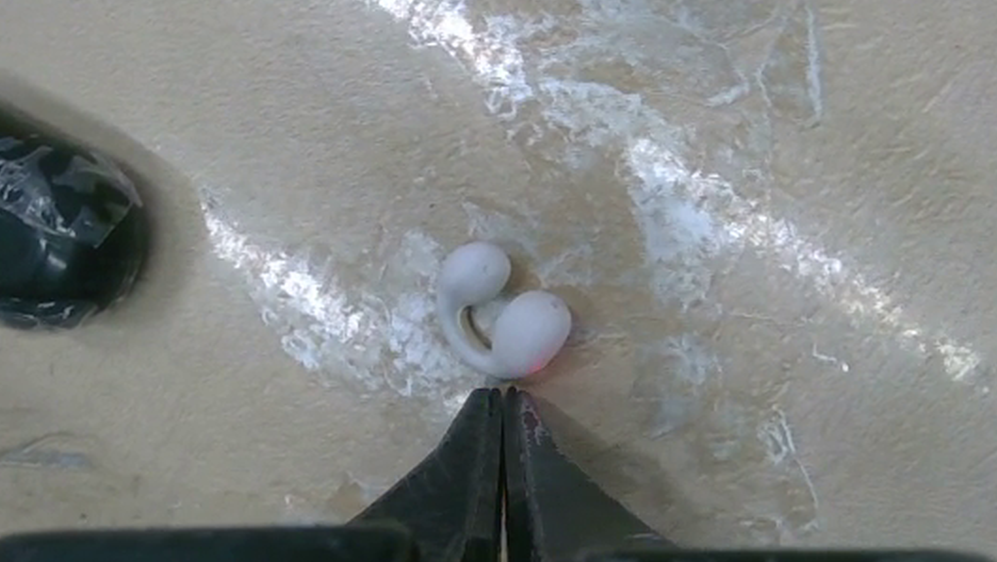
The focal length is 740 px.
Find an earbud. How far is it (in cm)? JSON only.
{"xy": [530, 329], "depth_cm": 14.2}
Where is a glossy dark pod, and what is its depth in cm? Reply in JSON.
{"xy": [16, 219], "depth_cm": 13.7}
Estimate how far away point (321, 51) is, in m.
0.151
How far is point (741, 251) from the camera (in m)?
0.143
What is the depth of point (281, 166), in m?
0.154
